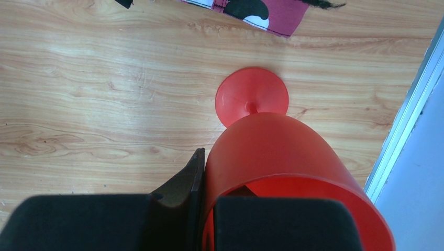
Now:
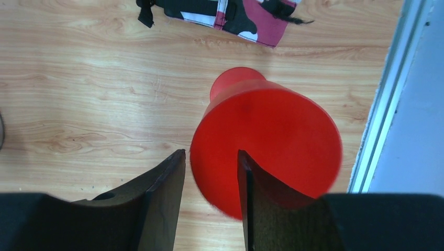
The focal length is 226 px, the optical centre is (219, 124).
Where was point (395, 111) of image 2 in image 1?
[421, 112]
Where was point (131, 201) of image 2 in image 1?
on the gripper
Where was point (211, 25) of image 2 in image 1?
[209, 6]
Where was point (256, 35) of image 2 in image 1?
[267, 21]
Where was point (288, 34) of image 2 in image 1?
[307, 20]
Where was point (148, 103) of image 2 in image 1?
[132, 102]
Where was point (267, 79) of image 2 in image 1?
[278, 76]
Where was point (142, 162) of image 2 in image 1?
[128, 167]
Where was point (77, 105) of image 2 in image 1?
[45, 102]
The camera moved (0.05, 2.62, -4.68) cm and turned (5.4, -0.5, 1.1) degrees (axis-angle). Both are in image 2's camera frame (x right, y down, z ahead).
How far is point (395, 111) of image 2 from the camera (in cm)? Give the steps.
Same point in image 1: (421, 112)
Lens distortion: small
Corrected for the turn = (421, 112) rotated by (-5.4, 0.5, -1.1) degrees = (424, 129)
Parallax in x = 424 - 395 = 29 px
Pixels from centre = 424 - 219 = 205 px
Depth = (focal length * move right - pixels from centre * move ahead) / parallax = (226 * 0.05 - 205 * (-4.68)) / 29 = (11.3 - (-959.4)) / 29 = 970.7 / 29 = 33.5 cm
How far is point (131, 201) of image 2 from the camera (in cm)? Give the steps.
Same point in image 1: it moves with the camera, so can't triangulate
Depth by eye ≈ 6.4 cm
